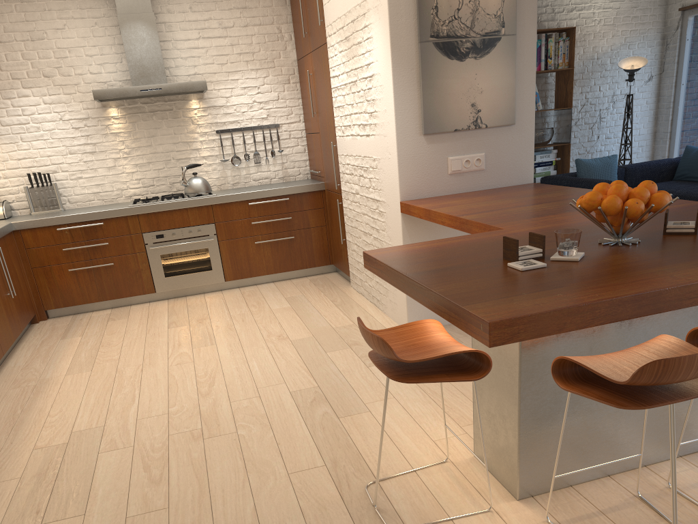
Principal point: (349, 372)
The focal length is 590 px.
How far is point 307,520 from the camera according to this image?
2.36 metres

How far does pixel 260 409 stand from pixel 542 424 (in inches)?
65.1

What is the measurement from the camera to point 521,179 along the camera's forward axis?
162 inches

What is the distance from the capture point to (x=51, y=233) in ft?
17.6

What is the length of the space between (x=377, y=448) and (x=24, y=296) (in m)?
3.99

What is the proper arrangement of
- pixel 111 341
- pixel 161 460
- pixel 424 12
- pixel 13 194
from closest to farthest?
pixel 161 460
pixel 424 12
pixel 111 341
pixel 13 194

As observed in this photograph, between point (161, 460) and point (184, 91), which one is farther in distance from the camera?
point (184, 91)

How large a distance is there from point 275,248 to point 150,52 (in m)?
2.02

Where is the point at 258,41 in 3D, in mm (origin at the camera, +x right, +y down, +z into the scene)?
(-889, -3228, 5802)

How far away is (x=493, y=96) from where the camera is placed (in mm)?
3843

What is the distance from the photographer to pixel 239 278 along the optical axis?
19.5ft

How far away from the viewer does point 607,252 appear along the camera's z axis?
6.98 feet

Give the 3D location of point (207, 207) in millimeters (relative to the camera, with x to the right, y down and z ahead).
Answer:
(-1343, -1566, 5643)

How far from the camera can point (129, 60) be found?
530 cm

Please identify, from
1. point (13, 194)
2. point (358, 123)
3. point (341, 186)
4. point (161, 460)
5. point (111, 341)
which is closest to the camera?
point (161, 460)

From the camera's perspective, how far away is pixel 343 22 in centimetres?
433

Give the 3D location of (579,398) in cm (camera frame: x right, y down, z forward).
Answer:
(87, 10, 225)

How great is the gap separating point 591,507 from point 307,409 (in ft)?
5.18

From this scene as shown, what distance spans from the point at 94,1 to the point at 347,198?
291 cm

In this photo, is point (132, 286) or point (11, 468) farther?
point (132, 286)

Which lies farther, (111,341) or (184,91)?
(184,91)

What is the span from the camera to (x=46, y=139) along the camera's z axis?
18.4 ft

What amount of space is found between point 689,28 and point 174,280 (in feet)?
22.6
